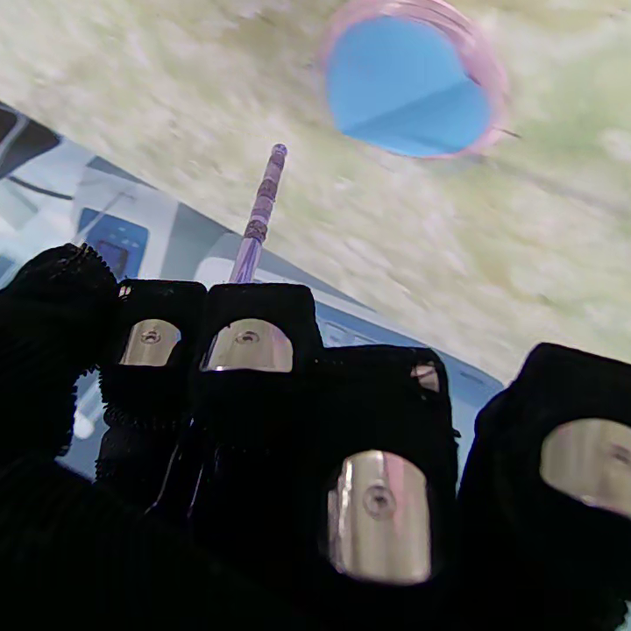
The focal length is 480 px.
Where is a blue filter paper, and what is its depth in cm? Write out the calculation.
Position in the image: (409, 106)
Edges: (329, 61), (490, 115)
Apparent span = √((490 − 329)² + (115 − 61)²) = 170 px
True span ≈ 7.9 cm
Depth = focal length × true span / apparent span = 480 × 7.9 / 170 = 22.3 cm
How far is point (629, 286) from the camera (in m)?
0.244
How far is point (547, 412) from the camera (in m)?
0.063
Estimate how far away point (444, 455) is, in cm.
6.3
